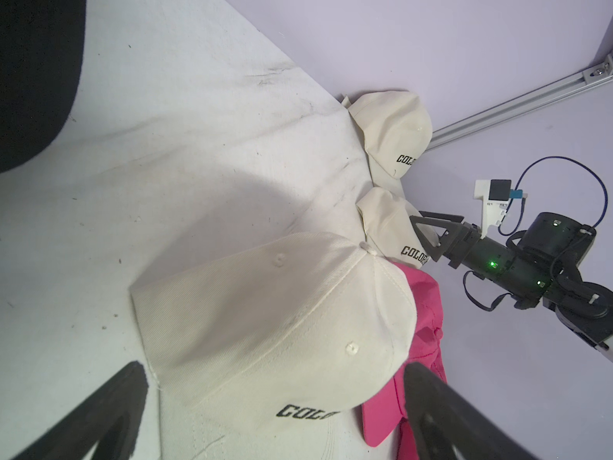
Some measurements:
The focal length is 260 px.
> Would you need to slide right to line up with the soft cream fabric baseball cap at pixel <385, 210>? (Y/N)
Y.
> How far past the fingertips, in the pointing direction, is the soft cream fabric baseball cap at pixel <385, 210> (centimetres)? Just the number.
35.1
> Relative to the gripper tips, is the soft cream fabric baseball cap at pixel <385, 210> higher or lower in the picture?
Higher.
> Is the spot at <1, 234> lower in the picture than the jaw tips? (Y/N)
N.
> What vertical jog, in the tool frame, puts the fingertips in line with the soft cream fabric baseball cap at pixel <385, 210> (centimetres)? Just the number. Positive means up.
-8.8
